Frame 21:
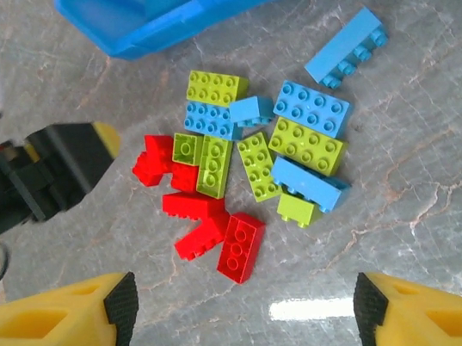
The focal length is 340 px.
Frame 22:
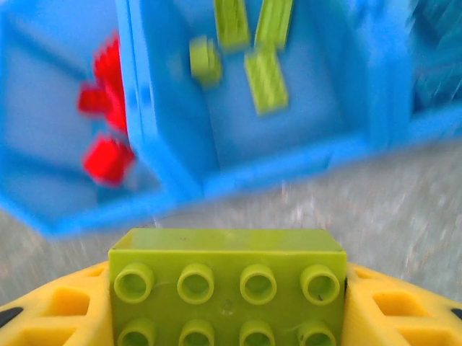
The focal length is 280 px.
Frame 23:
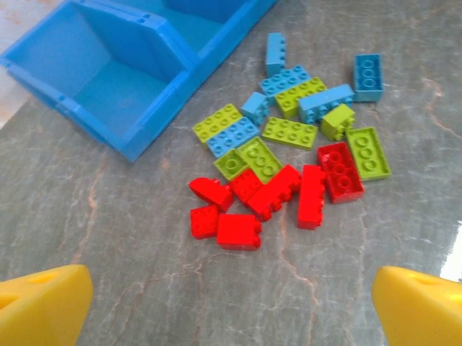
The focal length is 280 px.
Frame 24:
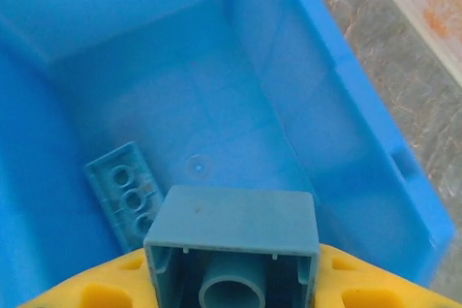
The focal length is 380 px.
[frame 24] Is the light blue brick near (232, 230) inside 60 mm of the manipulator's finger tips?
Yes.
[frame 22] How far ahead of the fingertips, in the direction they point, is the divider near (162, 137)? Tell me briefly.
110 mm from the fingertips.
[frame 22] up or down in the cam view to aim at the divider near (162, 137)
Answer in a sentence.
It's up.
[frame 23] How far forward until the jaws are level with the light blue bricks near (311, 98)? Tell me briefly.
286 mm in the pointing direction.
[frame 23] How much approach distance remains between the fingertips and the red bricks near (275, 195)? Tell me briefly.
The red bricks near (275, 195): 194 mm.
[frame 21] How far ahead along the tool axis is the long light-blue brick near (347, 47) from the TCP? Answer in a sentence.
I'd say 204 mm.
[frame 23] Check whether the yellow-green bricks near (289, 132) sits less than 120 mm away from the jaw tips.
No.
